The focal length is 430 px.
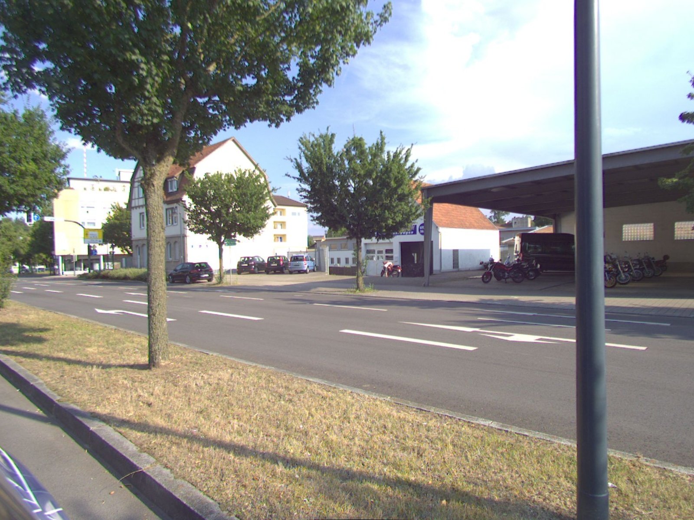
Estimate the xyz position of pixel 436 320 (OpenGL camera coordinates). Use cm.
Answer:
(223, -145, -1069)

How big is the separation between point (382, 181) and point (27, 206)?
11.9 m

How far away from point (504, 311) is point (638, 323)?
343cm

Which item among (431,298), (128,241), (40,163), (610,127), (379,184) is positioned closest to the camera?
(610,127)

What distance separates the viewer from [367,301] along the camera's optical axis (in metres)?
16.1

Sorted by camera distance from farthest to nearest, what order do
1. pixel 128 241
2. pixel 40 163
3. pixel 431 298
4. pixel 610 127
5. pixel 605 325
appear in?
pixel 128 241 > pixel 431 298 > pixel 40 163 > pixel 605 325 > pixel 610 127

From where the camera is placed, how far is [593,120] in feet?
6.40

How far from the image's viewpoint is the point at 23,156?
11651 millimetres

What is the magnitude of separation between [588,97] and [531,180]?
17.2m

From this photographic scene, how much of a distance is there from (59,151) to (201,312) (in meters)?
6.46

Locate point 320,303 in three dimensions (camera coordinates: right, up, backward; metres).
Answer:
(-0.95, -1.53, -15.80)

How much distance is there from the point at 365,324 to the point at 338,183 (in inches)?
467

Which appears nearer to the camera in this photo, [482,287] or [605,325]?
[605,325]

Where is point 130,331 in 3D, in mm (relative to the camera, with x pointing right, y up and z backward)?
(-4219, -1360, -8624)

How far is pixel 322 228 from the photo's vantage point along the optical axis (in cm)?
2114

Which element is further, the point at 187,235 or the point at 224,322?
the point at 187,235

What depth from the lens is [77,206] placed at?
68680mm

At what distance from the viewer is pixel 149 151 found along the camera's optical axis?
5.10m

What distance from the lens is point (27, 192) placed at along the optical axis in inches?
466

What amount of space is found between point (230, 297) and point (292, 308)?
637cm

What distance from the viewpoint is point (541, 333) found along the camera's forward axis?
8.42 metres

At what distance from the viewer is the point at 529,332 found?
856 cm
